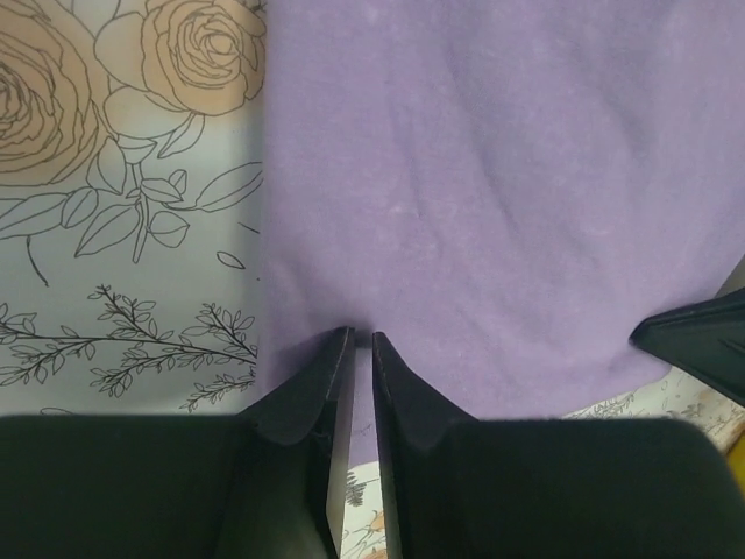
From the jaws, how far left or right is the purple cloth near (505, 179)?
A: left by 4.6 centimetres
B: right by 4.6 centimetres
B
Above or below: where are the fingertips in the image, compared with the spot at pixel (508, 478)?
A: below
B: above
B
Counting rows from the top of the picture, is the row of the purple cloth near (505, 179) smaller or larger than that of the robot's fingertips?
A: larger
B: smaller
B
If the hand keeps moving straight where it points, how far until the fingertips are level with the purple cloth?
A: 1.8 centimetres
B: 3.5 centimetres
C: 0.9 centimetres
B
